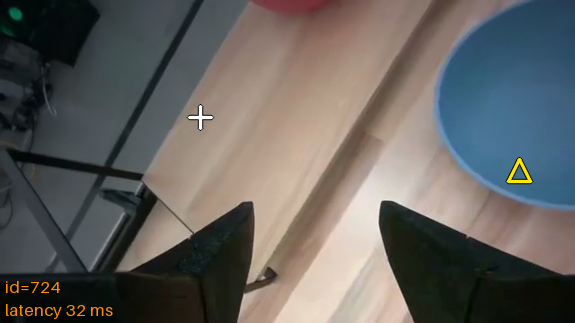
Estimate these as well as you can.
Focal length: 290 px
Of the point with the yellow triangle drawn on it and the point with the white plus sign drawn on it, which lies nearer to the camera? The point with the yellow triangle drawn on it, by the look of it.
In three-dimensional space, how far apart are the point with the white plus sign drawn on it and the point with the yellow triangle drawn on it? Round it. Looks like 32 cm.
